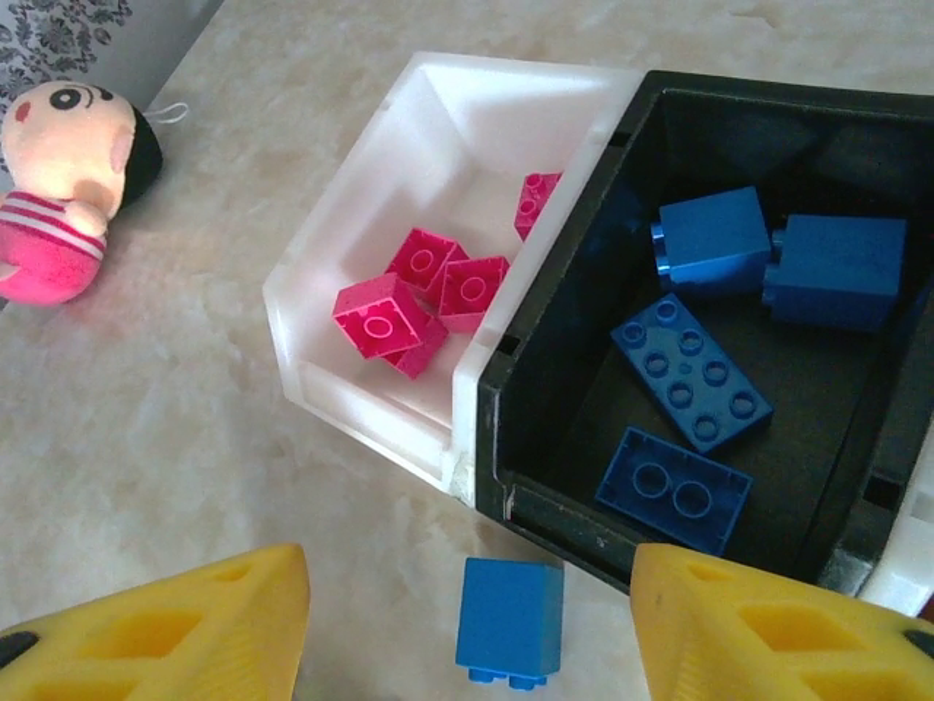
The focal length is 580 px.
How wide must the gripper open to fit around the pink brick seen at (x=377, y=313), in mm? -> The pink brick seen at (x=377, y=313): about 38 mm.
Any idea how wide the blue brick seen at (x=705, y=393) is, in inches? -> 1.2 in or so.
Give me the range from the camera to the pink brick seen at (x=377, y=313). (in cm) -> It's about 26.4 cm away.
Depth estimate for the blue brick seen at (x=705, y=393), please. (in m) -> Maybe 0.222 m.
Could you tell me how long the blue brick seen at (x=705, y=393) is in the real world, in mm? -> Maybe 62 mm.
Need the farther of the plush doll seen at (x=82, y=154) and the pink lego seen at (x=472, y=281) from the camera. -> I'd go with the plush doll.
